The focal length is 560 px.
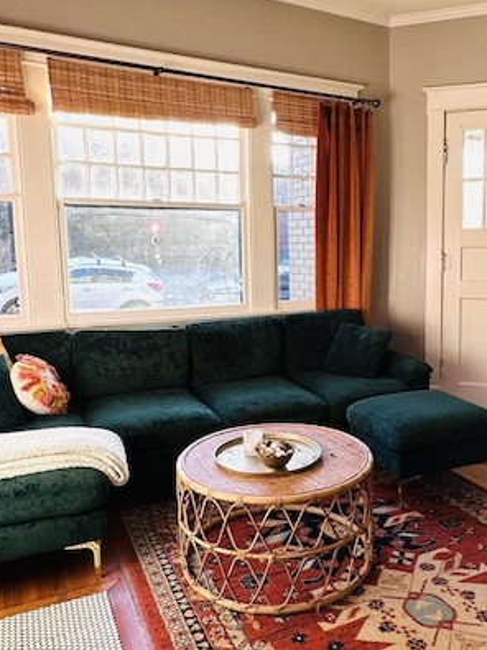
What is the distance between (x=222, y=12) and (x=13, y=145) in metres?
1.56

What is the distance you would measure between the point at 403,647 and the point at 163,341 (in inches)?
86.6

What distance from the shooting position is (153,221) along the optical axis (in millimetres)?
3729

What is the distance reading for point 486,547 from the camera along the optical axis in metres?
2.29

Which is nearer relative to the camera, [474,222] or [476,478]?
[476,478]

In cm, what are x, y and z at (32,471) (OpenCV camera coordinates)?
(-79, 57, 234)

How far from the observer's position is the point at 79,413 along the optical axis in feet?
10.1

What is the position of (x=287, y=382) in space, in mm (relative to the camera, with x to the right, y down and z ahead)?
(306, 363, 3519)

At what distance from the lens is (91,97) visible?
3.39 meters

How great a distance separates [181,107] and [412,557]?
2.88 m

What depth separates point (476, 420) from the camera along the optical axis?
8.70 feet

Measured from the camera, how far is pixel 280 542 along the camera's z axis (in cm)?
242

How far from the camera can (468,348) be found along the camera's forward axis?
4.01m

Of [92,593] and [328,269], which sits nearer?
[92,593]

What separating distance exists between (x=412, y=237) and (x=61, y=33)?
2637 millimetres

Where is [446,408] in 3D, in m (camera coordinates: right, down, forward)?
(1.05, 0.43, 2.73)

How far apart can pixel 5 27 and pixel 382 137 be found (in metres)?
2.52

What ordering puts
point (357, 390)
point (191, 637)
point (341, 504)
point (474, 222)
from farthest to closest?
point (474, 222), point (357, 390), point (341, 504), point (191, 637)

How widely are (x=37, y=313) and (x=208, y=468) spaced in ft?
5.77

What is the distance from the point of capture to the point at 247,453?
7.48ft

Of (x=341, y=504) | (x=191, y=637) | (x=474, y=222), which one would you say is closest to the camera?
(x=191, y=637)

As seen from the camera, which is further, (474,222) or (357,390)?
(474,222)

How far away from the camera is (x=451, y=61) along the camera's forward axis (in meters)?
3.85
